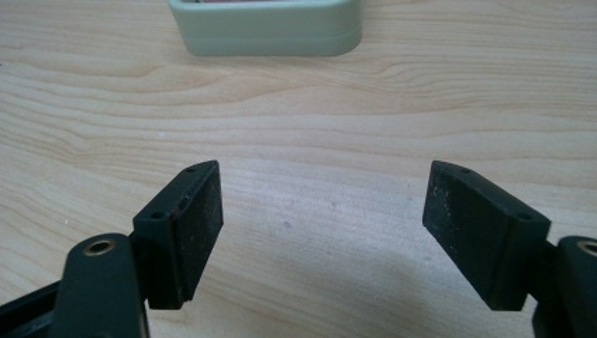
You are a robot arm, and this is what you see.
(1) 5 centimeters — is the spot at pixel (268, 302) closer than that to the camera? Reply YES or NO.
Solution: NO
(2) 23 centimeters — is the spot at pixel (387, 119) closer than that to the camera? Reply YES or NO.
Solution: YES
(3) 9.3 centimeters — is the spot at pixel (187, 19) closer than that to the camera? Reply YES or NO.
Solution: NO
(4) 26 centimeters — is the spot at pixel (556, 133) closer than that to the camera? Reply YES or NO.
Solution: YES
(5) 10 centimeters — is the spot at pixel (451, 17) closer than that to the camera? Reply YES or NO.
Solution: NO
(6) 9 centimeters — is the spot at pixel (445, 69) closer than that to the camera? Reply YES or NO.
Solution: NO
